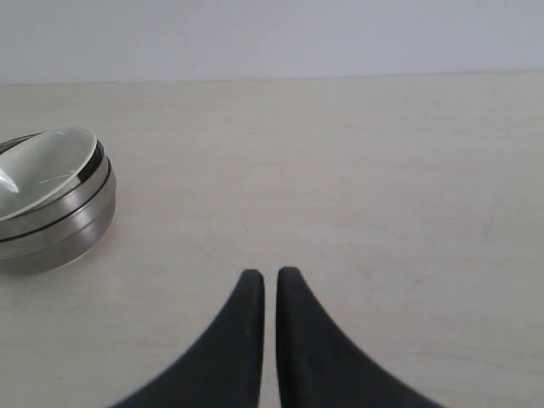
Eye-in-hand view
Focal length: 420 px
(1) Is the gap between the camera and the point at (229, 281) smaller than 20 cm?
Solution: no
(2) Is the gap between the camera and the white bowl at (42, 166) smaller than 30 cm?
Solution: no
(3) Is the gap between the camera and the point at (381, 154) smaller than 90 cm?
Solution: yes
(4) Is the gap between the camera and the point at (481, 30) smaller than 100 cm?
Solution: yes
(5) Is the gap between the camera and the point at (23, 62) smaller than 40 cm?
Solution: no
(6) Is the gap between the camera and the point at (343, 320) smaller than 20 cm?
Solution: no
